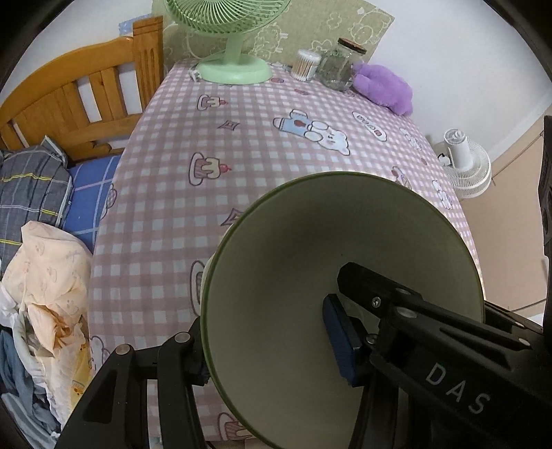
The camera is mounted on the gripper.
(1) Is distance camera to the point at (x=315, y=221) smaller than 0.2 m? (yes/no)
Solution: yes
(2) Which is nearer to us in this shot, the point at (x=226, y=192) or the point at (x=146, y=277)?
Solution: the point at (x=146, y=277)
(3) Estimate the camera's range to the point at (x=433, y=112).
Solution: 0.544 m
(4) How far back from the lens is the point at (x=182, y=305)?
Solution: 0.177 m
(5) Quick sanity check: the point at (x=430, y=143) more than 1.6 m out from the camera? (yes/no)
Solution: no
